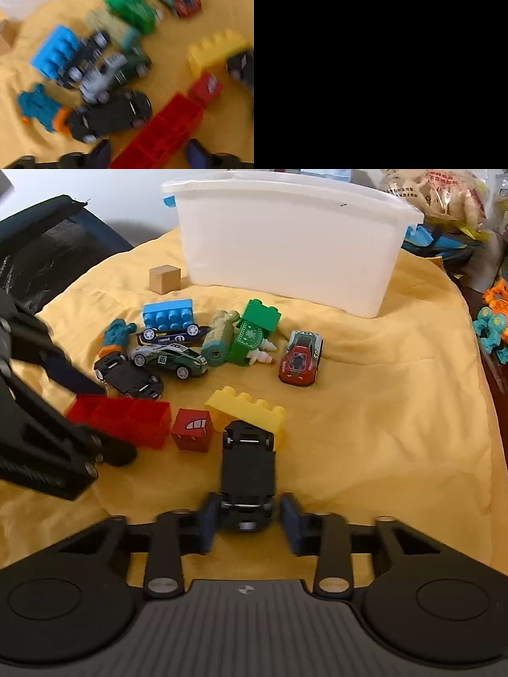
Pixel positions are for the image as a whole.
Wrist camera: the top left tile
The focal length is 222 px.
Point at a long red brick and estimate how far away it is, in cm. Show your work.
Position in the image: (160, 138)
Edge pixels: (144, 127), (173, 154)
Size in the image = sqrt((173 - 144)^2 + (154 - 127)^2) = 40 px
True size ≈ 2.7 cm
Depth = focal length * true size / size in the image = 222 * 2.7 / 40 = 15.0 cm
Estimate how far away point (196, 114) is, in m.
0.148
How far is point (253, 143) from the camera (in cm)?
15.3
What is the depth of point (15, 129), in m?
0.178
